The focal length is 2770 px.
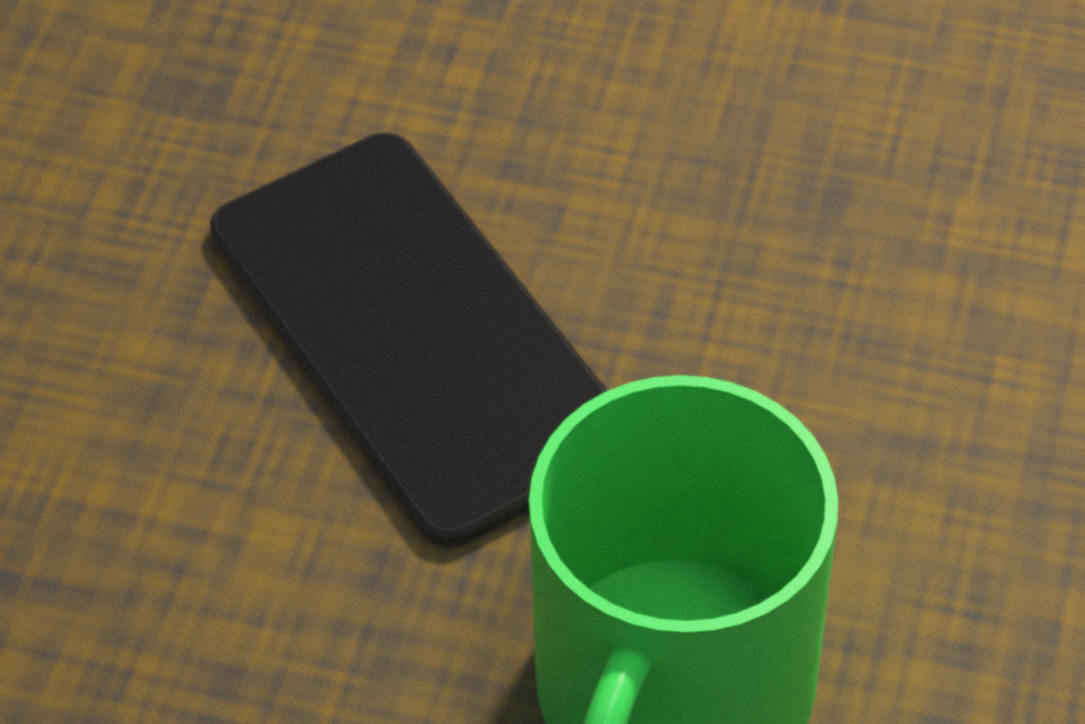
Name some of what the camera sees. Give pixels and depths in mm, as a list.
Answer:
- phone (408, 331): 817 mm

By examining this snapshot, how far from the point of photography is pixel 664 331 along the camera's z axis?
826 mm

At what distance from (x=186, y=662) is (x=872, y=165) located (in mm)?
267

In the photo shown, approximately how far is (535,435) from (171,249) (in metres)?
0.136

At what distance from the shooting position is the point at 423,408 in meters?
0.800

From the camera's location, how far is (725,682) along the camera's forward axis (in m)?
0.685

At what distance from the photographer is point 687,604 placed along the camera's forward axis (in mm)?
764

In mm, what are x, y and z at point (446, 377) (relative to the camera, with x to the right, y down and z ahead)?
(-28, 5, 807)

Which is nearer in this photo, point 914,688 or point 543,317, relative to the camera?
point 914,688

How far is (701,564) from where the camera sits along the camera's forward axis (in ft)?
2.533

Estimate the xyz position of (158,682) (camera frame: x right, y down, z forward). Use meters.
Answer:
(-0.105, 0.087, 0.757)

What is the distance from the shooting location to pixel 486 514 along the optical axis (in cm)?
77.8

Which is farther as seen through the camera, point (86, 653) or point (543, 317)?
point (543, 317)

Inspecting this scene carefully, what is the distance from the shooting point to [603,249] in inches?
33.28

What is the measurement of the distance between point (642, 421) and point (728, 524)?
5.1 cm

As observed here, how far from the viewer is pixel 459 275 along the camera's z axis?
83.0 cm

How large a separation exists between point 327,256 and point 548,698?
0.172 metres

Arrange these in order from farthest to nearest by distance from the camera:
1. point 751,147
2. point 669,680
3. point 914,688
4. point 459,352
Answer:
point 751,147, point 459,352, point 914,688, point 669,680
